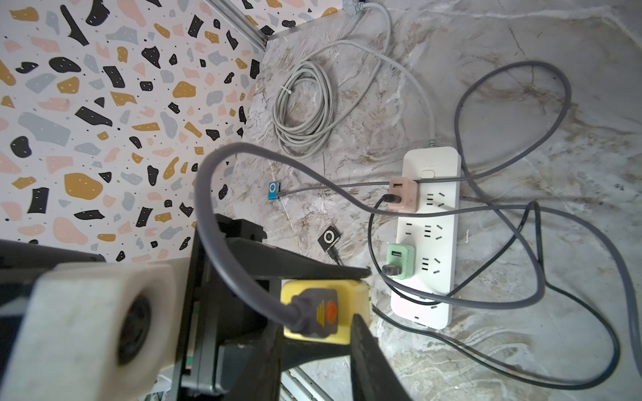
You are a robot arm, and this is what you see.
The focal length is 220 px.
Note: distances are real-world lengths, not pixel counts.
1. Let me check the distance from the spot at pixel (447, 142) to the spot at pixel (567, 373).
about 279mm
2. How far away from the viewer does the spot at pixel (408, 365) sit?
about 322mm
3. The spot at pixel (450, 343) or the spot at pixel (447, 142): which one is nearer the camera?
the spot at pixel (450, 343)
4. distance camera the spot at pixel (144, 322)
about 68mm
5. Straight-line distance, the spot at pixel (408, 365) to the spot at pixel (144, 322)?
about 366mm
